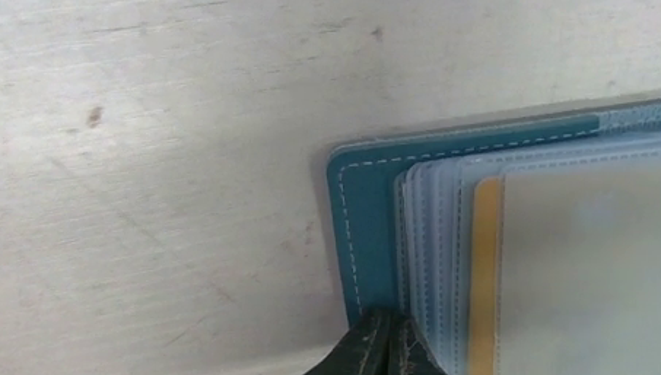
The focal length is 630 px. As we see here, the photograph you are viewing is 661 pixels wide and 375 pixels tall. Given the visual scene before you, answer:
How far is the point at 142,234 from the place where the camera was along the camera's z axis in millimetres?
135

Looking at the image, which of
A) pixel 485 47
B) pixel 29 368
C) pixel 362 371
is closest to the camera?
pixel 362 371

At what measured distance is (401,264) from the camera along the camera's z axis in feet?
0.462

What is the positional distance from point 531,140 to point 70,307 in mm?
105

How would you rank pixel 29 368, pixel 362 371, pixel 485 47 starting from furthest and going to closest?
pixel 29 368, pixel 485 47, pixel 362 371

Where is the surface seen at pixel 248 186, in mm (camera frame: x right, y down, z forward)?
(-16, 0, 133)

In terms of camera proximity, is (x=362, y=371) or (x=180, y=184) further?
(x=180, y=184)

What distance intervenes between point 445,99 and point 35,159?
80 millimetres

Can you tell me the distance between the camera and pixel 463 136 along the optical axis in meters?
0.131

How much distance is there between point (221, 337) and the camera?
149 millimetres

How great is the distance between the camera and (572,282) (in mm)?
142

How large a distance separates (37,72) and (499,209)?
92 millimetres

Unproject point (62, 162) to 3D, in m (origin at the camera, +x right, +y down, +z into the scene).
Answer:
(-0.050, -0.004, 0.128)

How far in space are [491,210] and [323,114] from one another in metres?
0.041

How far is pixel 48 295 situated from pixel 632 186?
0.129m

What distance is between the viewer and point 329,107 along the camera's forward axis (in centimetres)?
12.8

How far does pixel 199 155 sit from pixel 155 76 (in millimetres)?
17

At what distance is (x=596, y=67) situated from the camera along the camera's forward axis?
12.9 centimetres

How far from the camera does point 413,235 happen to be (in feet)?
0.447

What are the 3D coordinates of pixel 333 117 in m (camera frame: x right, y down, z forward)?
(0.001, -0.014, 0.129)

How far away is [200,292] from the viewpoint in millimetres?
143

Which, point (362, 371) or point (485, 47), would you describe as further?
point (485, 47)

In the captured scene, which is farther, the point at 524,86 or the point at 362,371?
the point at 524,86
